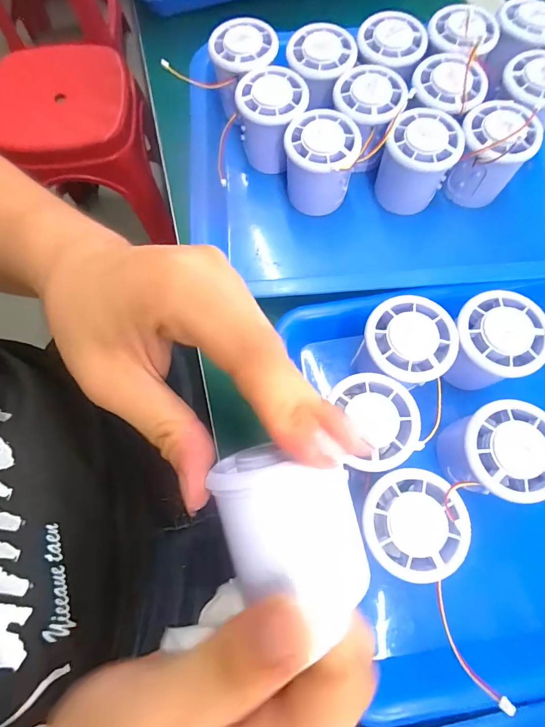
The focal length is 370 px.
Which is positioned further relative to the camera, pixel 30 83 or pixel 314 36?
pixel 30 83

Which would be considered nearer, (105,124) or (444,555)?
(444,555)

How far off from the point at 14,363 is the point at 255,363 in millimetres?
277

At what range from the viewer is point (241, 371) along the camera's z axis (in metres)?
0.12

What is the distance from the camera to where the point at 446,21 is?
0.976 ft

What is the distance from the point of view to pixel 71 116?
803 mm

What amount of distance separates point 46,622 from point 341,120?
396mm

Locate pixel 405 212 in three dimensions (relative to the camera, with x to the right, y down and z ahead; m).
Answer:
(0.116, -0.130, 0.322)

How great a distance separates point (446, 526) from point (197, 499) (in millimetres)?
139

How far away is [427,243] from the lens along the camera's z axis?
1.164ft

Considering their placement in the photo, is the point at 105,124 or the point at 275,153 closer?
the point at 275,153

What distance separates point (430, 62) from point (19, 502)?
439 millimetres

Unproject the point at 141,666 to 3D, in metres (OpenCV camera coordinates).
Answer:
(-0.045, 0.105, 0.129)

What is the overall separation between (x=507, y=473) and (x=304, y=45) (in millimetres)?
342

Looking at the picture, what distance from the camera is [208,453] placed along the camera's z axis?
0.15 meters

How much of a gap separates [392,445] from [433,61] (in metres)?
0.30

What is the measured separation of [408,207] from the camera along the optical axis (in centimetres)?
31.7

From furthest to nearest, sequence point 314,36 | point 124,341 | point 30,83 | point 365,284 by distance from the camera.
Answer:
point 30,83
point 314,36
point 365,284
point 124,341

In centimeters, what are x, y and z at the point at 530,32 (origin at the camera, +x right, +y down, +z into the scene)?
(20.2, -25.9, 29.0)

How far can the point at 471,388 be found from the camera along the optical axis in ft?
0.89

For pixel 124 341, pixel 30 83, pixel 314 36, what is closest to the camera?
pixel 124 341

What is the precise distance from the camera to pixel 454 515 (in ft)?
0.66

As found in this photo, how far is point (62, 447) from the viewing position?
29.1 centimetres
